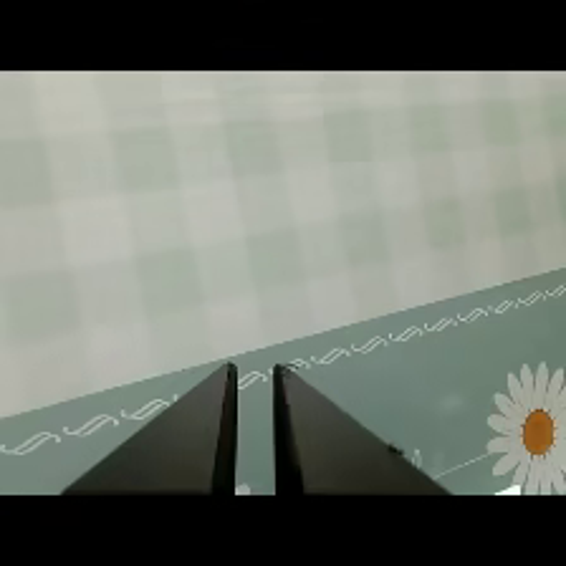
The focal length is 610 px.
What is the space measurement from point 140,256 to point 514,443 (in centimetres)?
35.3

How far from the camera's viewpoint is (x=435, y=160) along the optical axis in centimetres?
48.9

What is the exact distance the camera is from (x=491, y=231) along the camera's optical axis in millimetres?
512

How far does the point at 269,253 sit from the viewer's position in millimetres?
424

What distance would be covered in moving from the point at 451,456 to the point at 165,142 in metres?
0.326

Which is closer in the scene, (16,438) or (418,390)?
(16,438)

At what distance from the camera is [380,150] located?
466 millimetres

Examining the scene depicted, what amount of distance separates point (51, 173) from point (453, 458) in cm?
36.8

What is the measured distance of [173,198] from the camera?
39.6 centimetres

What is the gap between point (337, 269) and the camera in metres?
0.447

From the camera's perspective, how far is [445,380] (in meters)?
0.487

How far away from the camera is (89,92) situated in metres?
0.377

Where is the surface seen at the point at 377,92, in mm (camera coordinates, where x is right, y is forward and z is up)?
(88, 467, 155)

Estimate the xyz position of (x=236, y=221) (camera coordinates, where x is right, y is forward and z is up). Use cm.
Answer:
(-1.9, 41.5, 4.9)

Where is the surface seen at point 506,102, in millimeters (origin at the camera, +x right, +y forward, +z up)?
(209, 523, 165)

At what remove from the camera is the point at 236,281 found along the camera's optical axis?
1.355ft

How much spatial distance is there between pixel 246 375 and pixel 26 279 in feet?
0.505

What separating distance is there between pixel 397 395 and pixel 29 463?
0.266 m

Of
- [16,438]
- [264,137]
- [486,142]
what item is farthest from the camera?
[486,142]

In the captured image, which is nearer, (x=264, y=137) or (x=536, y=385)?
(x=264, y=137)

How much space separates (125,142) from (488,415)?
35.9 cm

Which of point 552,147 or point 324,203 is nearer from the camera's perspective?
point 324,203

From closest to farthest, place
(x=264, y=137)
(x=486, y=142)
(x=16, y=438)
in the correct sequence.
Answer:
(x=16, y=438)
(x=264, y=137)
(x=486, y=142)
